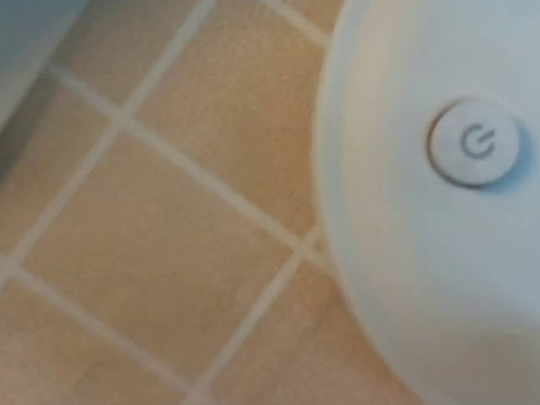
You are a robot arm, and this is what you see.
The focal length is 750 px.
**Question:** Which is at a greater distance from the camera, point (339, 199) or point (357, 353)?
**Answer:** Point (357, 353).

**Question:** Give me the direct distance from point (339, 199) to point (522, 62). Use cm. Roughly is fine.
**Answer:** 4cm.

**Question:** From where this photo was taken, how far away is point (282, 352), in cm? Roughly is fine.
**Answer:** 16cm.

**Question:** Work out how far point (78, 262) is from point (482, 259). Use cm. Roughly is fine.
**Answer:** 8cm.

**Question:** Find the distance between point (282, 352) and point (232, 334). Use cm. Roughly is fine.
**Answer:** 1cm.

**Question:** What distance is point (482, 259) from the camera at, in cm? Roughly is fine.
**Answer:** 13cm.

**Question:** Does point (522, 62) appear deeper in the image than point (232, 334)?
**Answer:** Nope.

